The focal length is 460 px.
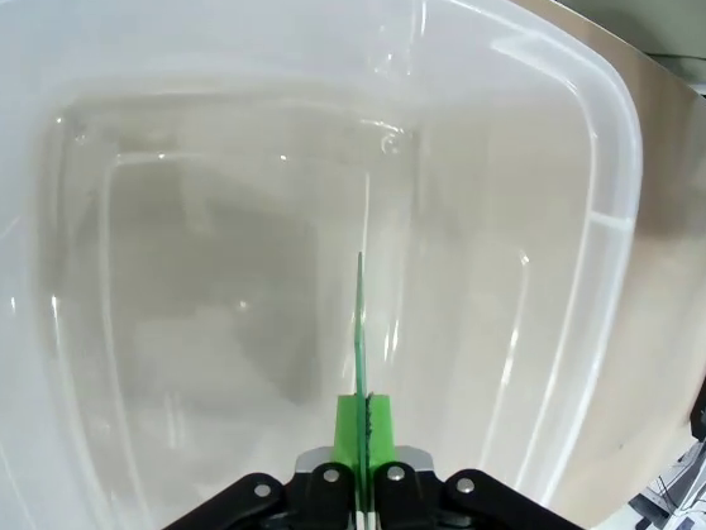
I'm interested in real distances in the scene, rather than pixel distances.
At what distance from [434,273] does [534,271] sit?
0.082 m

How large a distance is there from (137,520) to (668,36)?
538 mm

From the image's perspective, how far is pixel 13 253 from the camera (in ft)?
0.461

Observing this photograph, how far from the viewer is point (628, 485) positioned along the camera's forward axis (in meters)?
0.547

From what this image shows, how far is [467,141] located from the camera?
0.726 feet

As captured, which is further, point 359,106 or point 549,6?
point 549,6

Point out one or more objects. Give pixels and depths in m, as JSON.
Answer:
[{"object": "PCB", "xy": [359, 334], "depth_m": 0.210}]

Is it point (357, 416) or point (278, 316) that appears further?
point (278, 316)

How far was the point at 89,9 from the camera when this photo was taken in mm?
129

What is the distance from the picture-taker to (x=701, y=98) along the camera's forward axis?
1.094 feet

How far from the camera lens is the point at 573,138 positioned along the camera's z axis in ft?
0.843

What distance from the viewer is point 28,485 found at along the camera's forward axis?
0.164m

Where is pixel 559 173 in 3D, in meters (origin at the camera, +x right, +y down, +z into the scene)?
(0.128, -0.057, 0.260)

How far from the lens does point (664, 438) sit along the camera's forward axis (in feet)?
1.845

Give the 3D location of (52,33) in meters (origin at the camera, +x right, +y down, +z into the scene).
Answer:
(-0.109, -0.085, 0.125)

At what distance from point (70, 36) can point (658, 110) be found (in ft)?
1.283

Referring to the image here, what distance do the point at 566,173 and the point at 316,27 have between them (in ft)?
0.587

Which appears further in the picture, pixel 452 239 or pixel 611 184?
pixel 452 239
